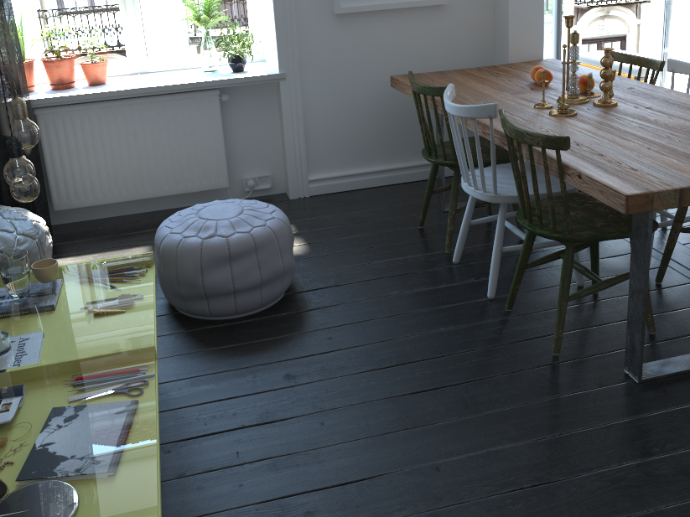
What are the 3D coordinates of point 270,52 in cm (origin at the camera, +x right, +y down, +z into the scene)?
(-45, -123, 431)

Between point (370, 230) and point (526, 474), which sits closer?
point (526, 474)

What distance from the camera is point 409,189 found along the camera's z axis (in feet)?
14.7

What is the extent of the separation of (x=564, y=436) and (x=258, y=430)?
0.94m

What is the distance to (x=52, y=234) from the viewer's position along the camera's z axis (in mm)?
4061

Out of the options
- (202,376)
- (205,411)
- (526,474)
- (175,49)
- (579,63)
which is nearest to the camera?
(526,474)

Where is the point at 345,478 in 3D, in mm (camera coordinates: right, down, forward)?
(-1, 623, 2219)

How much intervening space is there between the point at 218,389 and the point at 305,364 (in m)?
0.33

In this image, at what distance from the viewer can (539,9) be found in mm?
4174

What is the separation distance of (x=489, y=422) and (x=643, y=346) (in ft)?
1.90

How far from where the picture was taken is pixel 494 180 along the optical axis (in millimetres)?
2966

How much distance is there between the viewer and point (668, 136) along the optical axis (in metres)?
2.68

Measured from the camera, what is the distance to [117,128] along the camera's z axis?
4056mm

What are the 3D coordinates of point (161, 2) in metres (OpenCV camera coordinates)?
(-1.11, -1.54, 4.28)

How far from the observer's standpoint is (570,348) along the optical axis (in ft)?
9.05

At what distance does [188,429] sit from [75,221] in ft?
7.40

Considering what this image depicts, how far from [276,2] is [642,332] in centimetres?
260

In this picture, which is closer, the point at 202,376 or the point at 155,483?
the point at 202,376

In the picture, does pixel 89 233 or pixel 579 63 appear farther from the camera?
pixel 579 63

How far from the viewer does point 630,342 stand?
2543 millimetres

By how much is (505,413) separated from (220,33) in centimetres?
302

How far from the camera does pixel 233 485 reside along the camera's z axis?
222 centimetres

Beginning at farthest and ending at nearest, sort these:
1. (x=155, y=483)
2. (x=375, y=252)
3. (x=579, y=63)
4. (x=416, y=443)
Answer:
(x=155, y=483)
(x=579, y=63)
(x=375, y=252)
(x=416, y=443)
